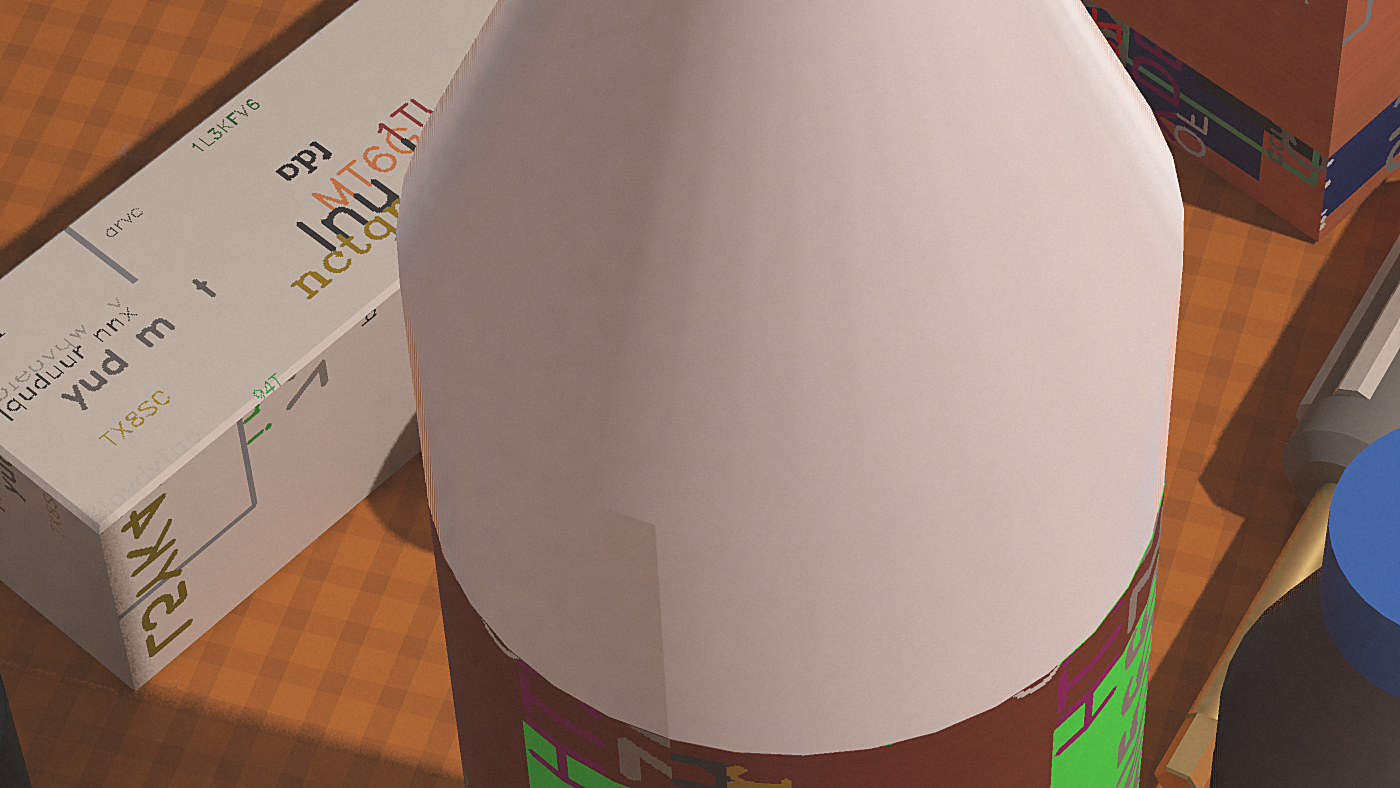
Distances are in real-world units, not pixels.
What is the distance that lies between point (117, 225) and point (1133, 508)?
0.744 feet

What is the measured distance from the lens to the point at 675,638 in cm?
43.4

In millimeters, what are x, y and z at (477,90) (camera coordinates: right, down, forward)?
(-21, -28, 424)

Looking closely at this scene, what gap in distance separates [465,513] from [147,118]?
0.27 metres

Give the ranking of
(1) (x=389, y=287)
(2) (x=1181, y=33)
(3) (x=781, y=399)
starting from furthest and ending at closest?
(2) (x=1181, y=33), (1) (x=389, y=287), (3) (x=781, y=399)

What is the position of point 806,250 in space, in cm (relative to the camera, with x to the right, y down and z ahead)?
(0.9, -1.3, 40.4)

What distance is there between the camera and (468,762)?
19.50 inches

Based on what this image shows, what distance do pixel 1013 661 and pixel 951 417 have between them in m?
0.04

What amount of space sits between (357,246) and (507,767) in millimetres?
167

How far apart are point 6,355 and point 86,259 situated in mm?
19

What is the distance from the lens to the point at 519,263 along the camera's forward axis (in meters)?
0.42

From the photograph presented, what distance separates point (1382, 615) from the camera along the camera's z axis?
0.48 meters

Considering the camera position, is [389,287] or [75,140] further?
[75,140]

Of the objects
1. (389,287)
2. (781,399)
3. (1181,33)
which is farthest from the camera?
(1181,33)

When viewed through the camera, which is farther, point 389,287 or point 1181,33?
point 1181,33

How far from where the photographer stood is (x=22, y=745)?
630 millimetres

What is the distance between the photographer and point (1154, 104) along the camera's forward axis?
26.97 inches

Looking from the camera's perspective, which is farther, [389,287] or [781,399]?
[389,287]

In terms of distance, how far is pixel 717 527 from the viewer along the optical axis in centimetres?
41.9

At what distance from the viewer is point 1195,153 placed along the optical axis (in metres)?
0.69

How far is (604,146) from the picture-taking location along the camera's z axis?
405mm

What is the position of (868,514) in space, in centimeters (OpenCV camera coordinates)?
(1.5, 1.1, 41.8)

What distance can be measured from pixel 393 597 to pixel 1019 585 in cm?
22.0
